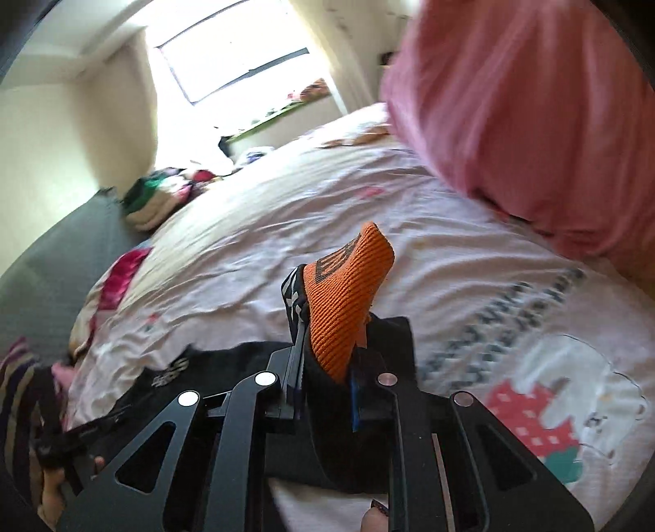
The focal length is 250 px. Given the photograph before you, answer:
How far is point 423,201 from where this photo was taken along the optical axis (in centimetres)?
37.8

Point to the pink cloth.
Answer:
(532, 123)

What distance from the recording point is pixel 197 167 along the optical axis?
6.358 ft

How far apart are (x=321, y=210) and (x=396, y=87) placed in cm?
28.9

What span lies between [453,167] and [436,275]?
0.16 m

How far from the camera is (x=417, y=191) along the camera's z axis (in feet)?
1.33

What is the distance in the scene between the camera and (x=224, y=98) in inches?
99.30

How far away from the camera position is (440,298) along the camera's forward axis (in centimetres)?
23.2

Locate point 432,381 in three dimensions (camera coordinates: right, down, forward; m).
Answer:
(0.089, 0.093, 0.179)

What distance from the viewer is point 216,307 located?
1.355 ft

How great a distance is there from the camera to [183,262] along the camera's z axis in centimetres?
68.8

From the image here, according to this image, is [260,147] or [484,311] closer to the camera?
[484,311]

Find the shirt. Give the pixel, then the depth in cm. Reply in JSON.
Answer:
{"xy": [229, 364], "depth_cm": 28.9}

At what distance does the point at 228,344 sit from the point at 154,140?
251.4 centimetres

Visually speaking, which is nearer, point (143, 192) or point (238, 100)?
point (143, 192)

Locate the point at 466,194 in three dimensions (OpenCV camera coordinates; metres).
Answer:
(0.199, -0.104, 0.305)

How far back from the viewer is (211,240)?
2.322 ft

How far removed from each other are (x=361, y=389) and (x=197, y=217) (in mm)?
1250

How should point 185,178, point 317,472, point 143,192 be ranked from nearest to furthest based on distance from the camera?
point 317,472 → point 143,192 → point 185,178
